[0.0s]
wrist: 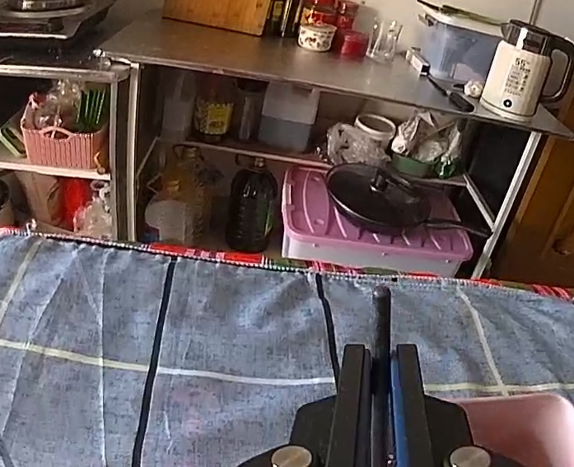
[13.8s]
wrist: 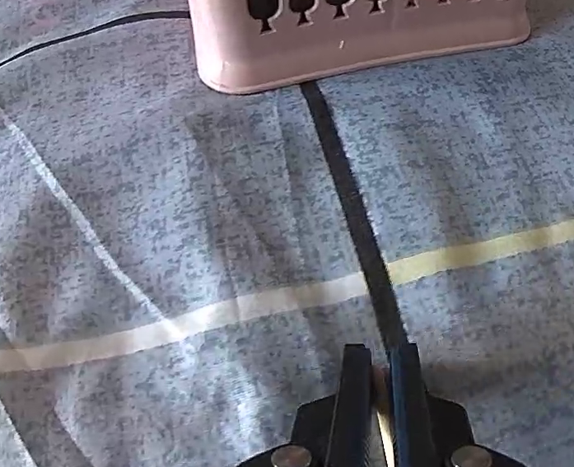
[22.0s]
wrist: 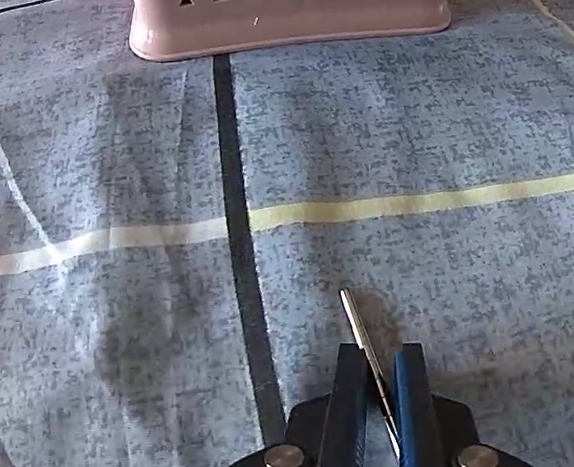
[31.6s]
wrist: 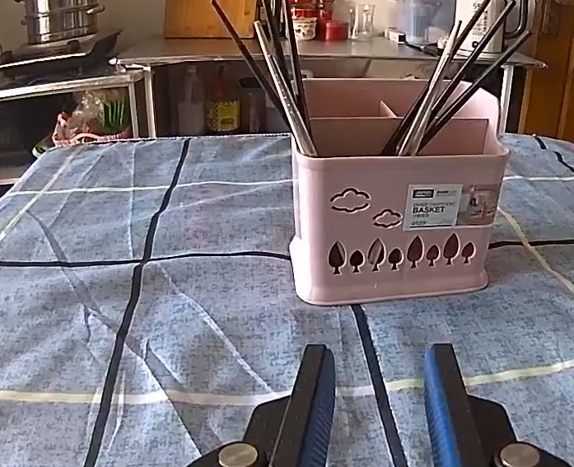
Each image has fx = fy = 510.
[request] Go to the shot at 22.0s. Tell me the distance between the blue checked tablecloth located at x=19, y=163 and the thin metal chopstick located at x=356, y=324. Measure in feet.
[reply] 0.4 feet
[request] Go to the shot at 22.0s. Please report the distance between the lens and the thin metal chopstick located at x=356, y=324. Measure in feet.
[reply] 0.4 feet
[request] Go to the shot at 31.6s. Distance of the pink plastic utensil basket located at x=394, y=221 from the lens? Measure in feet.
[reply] 1.1 feet
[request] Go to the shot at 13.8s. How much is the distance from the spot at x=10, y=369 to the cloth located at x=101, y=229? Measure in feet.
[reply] 0.2 feet
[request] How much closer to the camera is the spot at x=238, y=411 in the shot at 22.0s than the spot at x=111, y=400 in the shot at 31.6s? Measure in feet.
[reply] 0.5 feet
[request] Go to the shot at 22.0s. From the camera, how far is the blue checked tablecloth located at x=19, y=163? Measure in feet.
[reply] 0.5 feet
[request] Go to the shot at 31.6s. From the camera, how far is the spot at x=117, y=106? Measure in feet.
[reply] 4.5 feet
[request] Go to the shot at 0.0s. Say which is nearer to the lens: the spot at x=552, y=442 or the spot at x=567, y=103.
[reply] the spot at x=552, y=442
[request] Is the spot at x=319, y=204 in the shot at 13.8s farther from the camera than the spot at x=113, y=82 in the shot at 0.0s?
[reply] no
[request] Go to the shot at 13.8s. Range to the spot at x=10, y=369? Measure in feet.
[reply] 0.4 feet
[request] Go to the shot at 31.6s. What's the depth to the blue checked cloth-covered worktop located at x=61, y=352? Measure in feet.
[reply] 1.0 feet
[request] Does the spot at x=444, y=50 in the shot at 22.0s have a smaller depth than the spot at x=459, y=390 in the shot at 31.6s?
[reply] no
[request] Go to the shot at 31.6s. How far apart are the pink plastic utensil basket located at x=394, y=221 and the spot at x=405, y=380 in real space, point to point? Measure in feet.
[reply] 0.4 feet
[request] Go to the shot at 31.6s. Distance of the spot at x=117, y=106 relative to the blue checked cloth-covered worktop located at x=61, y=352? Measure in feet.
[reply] 3.9 feet
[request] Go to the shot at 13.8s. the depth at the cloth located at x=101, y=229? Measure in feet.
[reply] 0.5 feet
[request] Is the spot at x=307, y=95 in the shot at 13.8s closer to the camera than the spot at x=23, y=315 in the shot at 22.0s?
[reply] no
